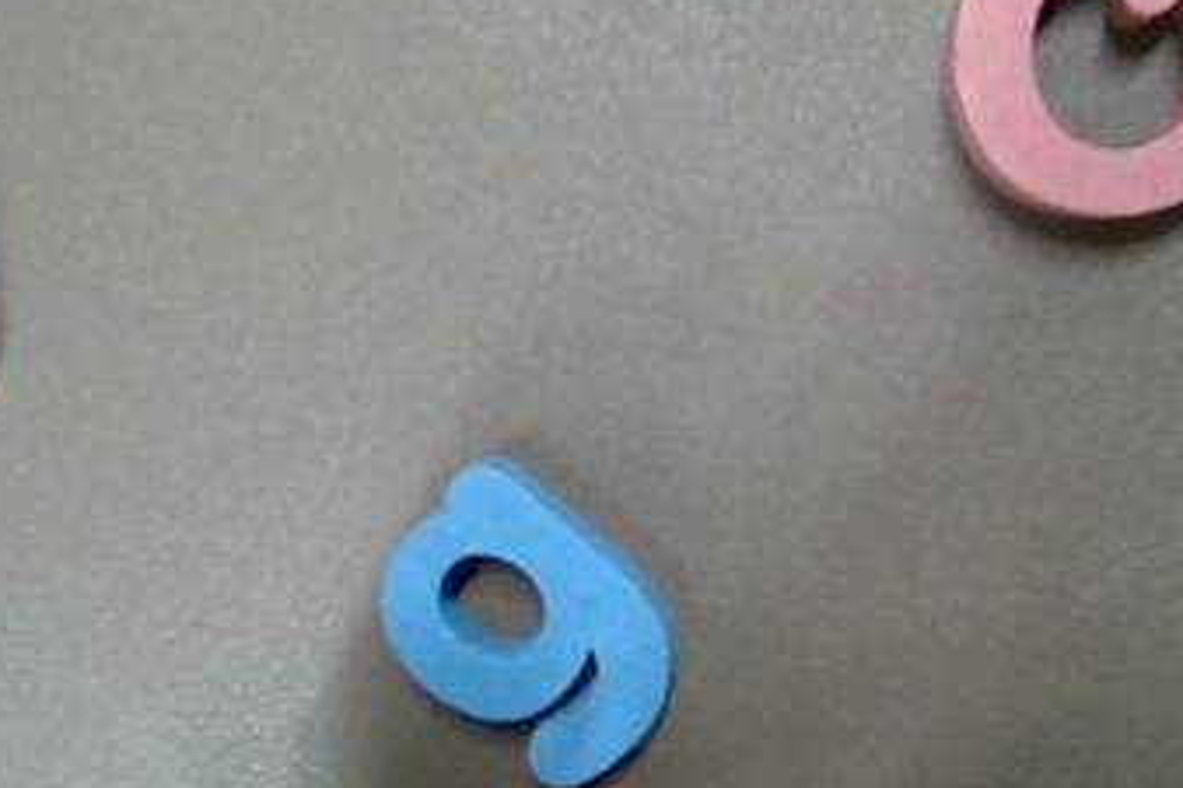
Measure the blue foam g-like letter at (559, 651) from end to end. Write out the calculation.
Actual size: about 3.3 cm
Endpoints: (417, 528), (650, 730)
Apparent size = sqrt((650 - 417)^2 + (730 - 528)^2) = 308 px
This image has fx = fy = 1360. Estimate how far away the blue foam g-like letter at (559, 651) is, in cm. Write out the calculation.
Depth = focal length * actual size / apparent size = 1360 * 3.3 / 308 = 14.6 cm
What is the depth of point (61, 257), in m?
0.15
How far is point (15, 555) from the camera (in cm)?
15.3
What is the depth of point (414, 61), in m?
0.15
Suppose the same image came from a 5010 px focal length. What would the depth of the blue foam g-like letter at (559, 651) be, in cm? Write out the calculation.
Depth = focal length * actual size / apparent size = 5010 * 3.3 / 308 = 53.7 cm
